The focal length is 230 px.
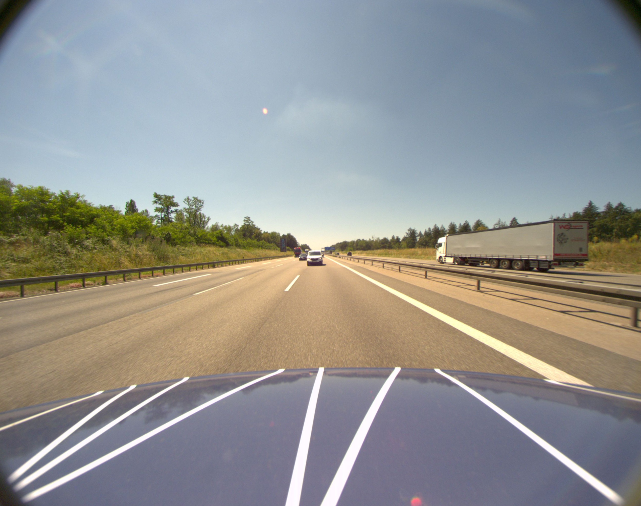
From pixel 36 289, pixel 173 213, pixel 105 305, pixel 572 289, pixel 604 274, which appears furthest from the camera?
pixel 173 213

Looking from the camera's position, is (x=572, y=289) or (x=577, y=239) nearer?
(x=572, y=289)

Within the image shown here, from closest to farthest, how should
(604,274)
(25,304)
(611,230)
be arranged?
1. (25,304)
2. (611,230)
3. (604,274)

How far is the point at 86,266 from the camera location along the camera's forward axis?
15323mm

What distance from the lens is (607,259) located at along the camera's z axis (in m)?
14.7

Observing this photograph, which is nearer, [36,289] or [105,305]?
[105,305]

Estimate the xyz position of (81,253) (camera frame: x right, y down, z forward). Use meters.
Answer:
(-17.63, -0.18, 16.49)

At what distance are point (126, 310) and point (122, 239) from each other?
20052 mm

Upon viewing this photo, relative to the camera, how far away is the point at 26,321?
6.28m

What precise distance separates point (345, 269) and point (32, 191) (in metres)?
25.3

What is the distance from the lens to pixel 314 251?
26795 mm

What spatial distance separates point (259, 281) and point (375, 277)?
6798 mm

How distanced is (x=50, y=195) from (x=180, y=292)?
63.6 ft

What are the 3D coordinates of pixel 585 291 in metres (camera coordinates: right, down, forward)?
(5.09, 0.69, 4.35)

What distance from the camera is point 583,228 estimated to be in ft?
47.9

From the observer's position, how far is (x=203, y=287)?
11.5m

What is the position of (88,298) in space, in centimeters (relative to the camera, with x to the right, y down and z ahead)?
(-1010, 186, 974)

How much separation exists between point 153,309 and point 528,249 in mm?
24974

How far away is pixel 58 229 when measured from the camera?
19460 mm

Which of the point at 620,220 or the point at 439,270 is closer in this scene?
the point at 439,270

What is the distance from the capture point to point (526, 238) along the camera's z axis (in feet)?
60.9

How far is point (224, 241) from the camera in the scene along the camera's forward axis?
57388mm

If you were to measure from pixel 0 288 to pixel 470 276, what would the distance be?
18.8 metres
